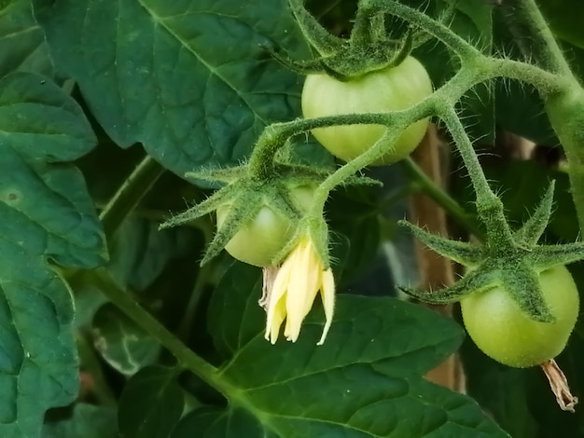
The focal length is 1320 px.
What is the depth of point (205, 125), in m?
0.209
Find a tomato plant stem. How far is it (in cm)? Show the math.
Location: (158, 331)
Edge pixels: (90, 271), (229, 394)
Apparent span = sqrt((229 - 90)**2 + (394 - 271)**2) = 186 px
Actual span ~ 3.4 cm
Distance from the camera = focal length * actual span / apparent span = 1320 * 3.4 / 186 = 24.1 cm
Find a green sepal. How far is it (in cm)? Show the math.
Location: (458, 287)
Edge pixels: (400, 290), (499, 277)
Apparent span = sqrt((499 - 400)**2 + (290 - 277)**2) = 100 px
Actual span ~ 1.4 cm
Distance from the camera = focal length * actual span / apparent span = 1320 * 1.4 / 100 = 18.5 cm
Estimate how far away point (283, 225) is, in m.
0.187
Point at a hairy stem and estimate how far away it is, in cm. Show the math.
Location: (479, 183)
Edge pixels: (446, 106), (506, 246)
Apparent span = sqrt((506 - 446)**2 + (246 - 106)**2) = 152 px
Actual span ~ 2.1 cm
Distance from the camera = focal length * actual span / apparent span = 1320 * 2.1 / 152 = 18.2 cm
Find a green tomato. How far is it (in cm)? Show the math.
Location: (365, 102)
Edge pixels: (305, 117), (431, 93)
Apparent span = sqrt((431 - 305)**2 + (117 - 93)**2) = 128 px
Actual span ~ 1.8 cm
Distance from the camera = focal length * actual span / apparent span = 1320 * 1.8 / 128 = 18.6 cm
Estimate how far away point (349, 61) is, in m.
0.189
